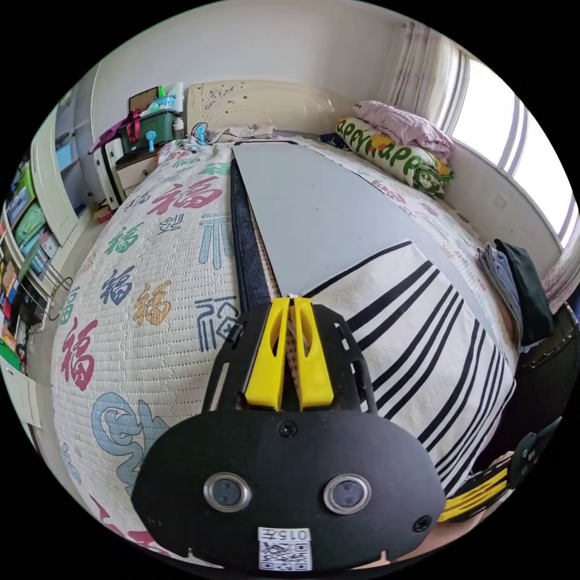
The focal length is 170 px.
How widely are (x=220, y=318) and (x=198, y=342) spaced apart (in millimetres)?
49

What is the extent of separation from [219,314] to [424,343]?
345mm

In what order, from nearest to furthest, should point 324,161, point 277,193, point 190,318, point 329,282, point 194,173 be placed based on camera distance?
point 190,318
point 329,282
point 277,193
point 194,173
point 324,161

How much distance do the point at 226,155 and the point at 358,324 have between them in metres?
1.12

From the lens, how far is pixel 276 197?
0.43 metres

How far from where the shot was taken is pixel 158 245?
12.22 inches

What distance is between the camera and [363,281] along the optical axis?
290 mm

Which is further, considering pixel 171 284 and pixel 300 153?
pixel 300 153

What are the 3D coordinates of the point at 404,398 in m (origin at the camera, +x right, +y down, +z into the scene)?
(0.162, 0.147, 0.185)

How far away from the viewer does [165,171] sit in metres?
0.63

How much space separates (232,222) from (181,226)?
0.14 m

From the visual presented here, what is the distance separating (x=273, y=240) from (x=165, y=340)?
0.849ft

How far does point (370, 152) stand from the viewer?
1142mm

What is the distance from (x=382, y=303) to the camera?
0.877ft

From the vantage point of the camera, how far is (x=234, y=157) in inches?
30.00

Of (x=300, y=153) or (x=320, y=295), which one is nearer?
(x=320, y=295)

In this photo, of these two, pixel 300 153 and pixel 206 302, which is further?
pixel 300 153

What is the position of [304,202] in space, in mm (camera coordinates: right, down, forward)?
(36, -260, 429)

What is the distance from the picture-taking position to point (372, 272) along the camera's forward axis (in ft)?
1.00

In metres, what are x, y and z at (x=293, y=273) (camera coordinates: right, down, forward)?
(0.003, -0.038, 0.282)

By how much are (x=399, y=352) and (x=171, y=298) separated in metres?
0.38

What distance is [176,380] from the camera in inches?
7.29

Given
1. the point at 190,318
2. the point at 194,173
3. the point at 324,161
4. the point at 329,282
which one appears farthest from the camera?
the point at 324,161
